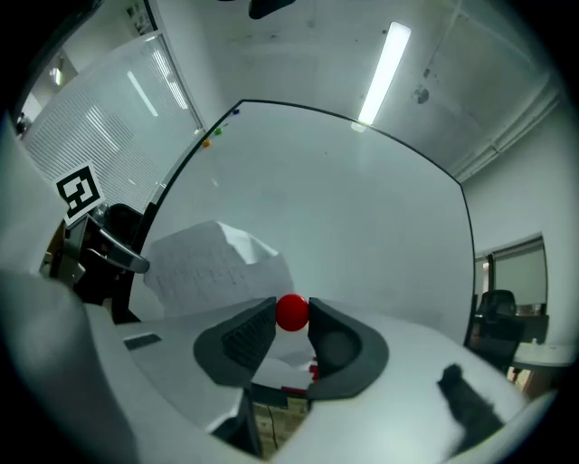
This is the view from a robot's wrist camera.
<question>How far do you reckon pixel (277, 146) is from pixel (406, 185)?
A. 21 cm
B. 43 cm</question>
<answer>B</answer>
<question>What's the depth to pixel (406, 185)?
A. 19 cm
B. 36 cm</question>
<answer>B</answer>
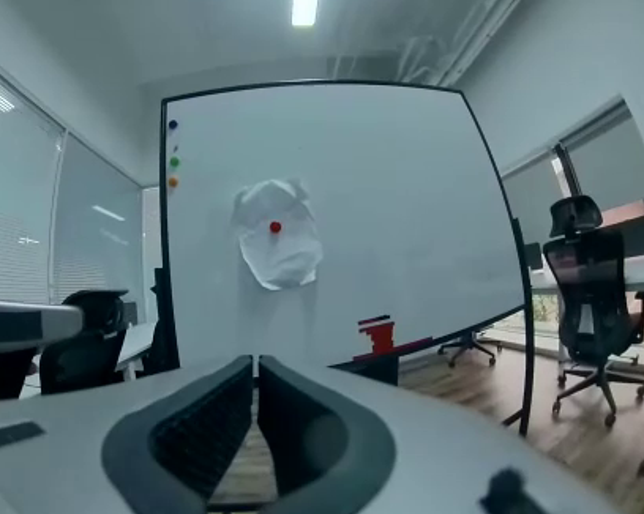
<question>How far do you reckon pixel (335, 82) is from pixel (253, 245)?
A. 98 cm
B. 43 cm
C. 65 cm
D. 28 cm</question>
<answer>C</answer>
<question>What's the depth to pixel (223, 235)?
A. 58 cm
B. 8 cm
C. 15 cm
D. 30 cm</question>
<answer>A</answer>
